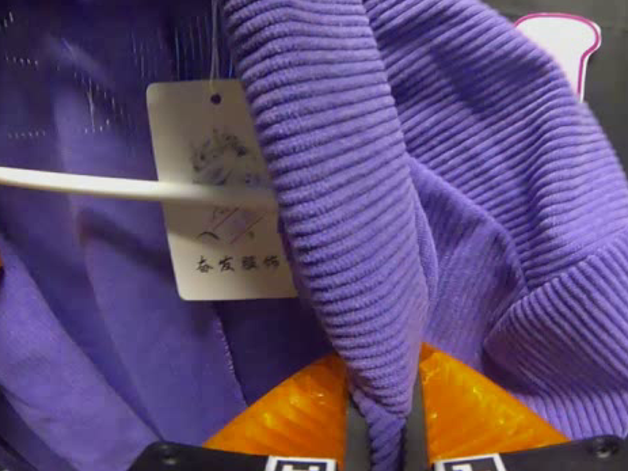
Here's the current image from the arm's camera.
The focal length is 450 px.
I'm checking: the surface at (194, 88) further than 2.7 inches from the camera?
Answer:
yes
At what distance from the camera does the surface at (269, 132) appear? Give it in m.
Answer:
~0.087 meters
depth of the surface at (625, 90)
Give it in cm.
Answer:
~40.1 centimeters
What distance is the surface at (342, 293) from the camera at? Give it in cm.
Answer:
~9.9 centimeters
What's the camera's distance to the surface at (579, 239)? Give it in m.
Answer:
~0.104 meters
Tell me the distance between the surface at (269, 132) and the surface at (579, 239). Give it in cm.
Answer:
~8.8 centimeters
